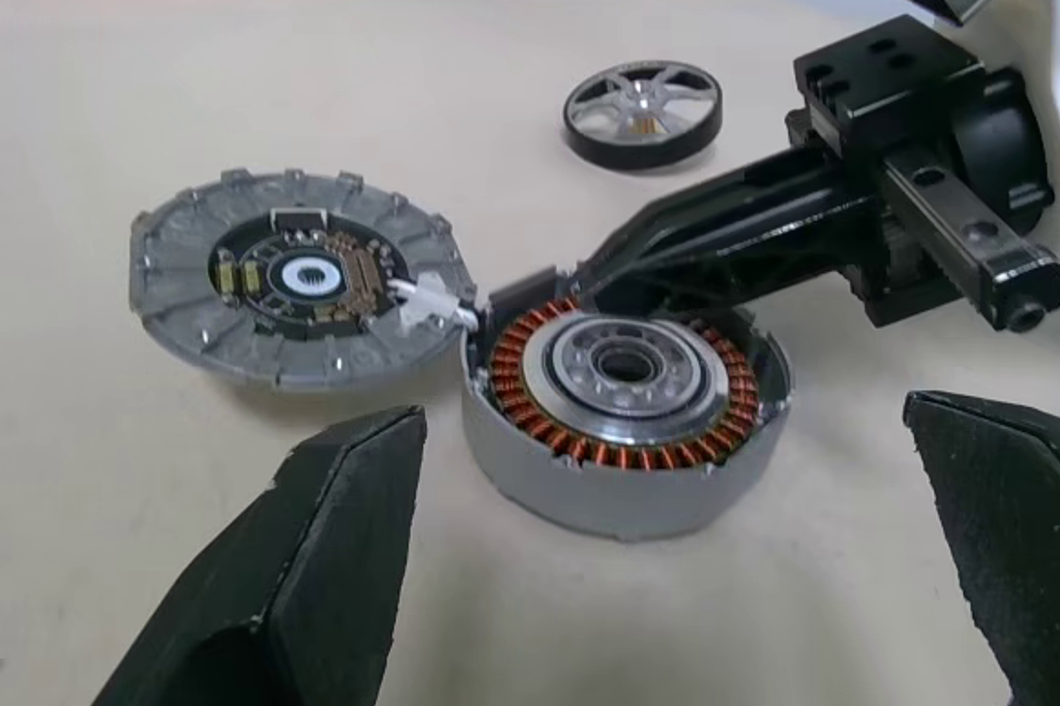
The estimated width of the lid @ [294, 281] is 7.9 cm.
